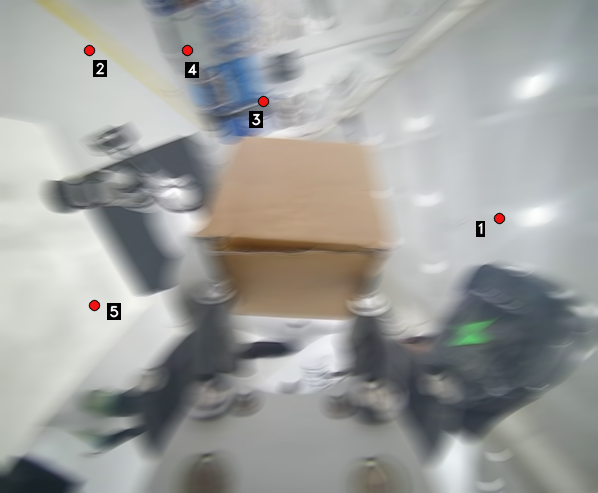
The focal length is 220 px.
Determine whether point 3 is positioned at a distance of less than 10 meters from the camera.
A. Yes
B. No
A. Yes
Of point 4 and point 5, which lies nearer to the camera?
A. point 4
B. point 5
B. point 5
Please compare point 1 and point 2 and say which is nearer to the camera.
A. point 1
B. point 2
B. point 2
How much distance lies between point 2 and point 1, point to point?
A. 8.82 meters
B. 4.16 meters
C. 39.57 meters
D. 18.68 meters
A. 8.82 meters
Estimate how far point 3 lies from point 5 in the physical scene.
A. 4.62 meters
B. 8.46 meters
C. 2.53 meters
B. 8.46 meters
